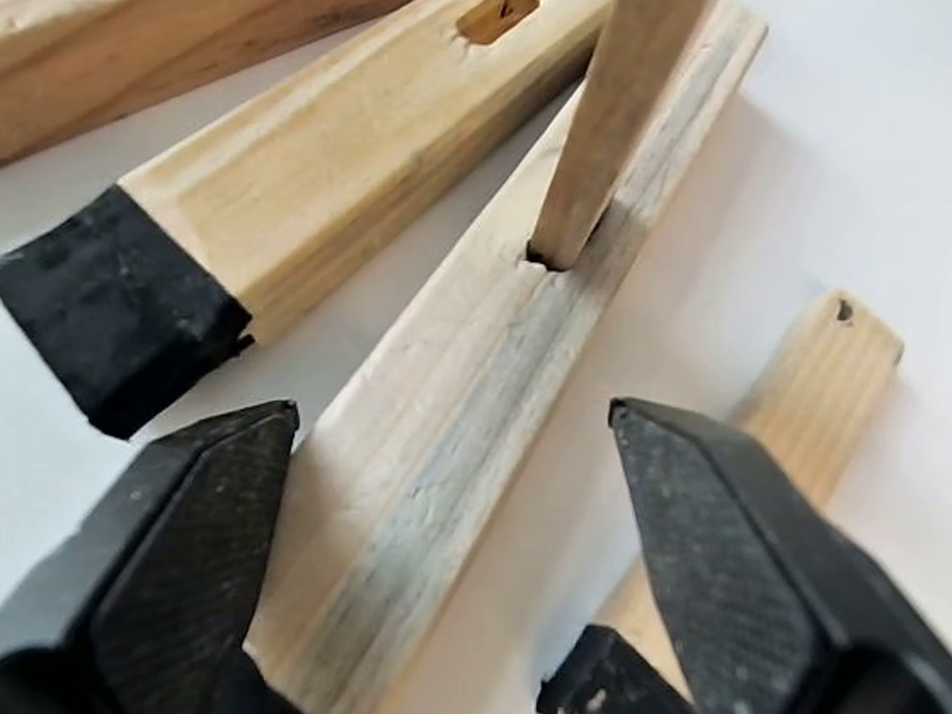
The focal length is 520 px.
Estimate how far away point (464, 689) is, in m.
0.097
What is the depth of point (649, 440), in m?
0.084
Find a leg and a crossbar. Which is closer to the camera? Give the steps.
Leg: pixel (467, 362), depth ≈ 10.3 cm
Crossbar: pixel (634, 62), depth ≈ 6.6 cm
Compare the depths: 6.6 < 10.3
Closer to the camera: crossbar
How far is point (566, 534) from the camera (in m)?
0.110
